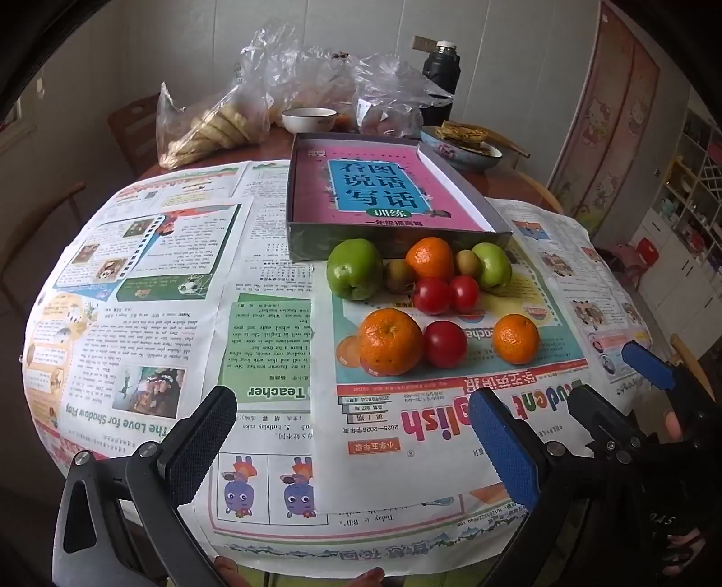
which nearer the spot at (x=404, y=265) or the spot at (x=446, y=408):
the spot at (x=446, y=408)
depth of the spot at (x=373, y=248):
8.3 inches
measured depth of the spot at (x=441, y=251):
8.5 inches
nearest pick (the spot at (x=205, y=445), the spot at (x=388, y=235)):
the spot at (x=205, y=445)
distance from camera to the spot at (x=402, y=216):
11.6 inches
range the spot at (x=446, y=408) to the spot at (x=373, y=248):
5.0 inches
